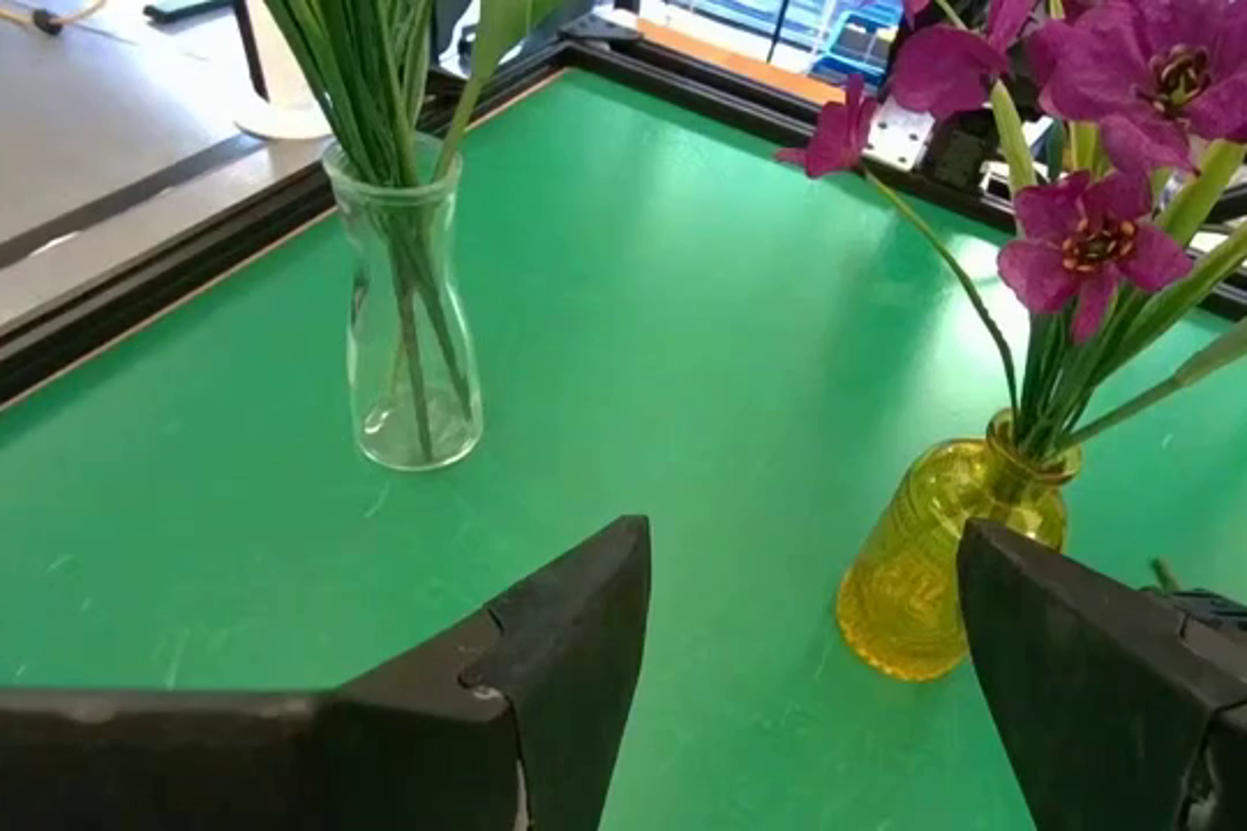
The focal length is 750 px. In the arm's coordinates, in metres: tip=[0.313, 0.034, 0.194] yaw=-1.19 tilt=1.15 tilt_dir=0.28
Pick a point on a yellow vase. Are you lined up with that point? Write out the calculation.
Yellow vase: at (971, 481)
Going straight down, the gripper lands: below the picture
Error right in the picture ≈ 0.103 m
Error up in the picture ≈ 0.113 m
Picture right, in the arm's axes = (cos(yaw), sin(yaw)) = (cos(-1.19), sin(-1.19)) = (0.372, -0.928)
Picture up, in the arm's axes = (-sin(yaw), cos(yaw)) = (0.928, 0.372)
Move = error right × picture right + error up × picture up = 0.103 × (0.372, -0.928) + 0.113 × (0.928, 0.372) = (0.143, -0.054) m
Goal = tip + move = (0.313, 0.034) + (0.143, -0.054) = (0.456, -0.020) m
Length of the move = √(0.143² + (-0.054)²) = 0.153 m
Lined up (within 0.02 m)? 0.153 ≥ 0.02, so no
